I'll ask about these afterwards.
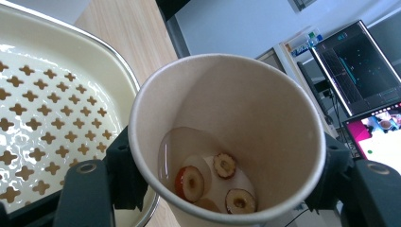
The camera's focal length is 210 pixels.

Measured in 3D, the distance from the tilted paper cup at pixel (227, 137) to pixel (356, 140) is 6 feet.
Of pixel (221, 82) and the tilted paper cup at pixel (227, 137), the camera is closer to pixel (221, 82).
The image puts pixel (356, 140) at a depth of 5 feet.
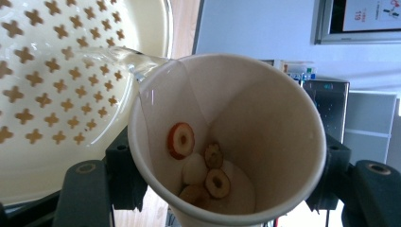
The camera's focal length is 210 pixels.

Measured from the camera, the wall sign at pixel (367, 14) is 4 feet away.
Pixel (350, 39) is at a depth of 4 feet.
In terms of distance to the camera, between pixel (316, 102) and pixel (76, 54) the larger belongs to pixel (316, 102).
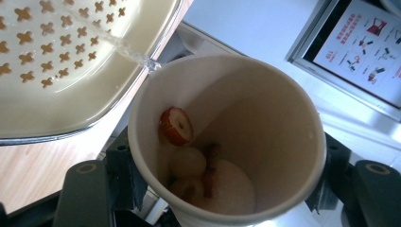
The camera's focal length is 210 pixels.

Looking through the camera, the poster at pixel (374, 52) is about 4 feet away.
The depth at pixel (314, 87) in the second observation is 5 feet.
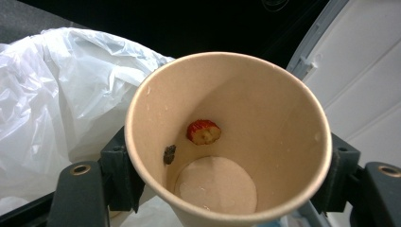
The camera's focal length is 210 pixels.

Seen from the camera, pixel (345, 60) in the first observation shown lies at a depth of 5 feet.
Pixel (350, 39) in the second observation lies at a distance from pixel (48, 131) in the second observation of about 5 feet.
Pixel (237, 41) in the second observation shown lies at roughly 5 feet from the camera.
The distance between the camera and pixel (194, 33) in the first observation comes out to 6 feet.
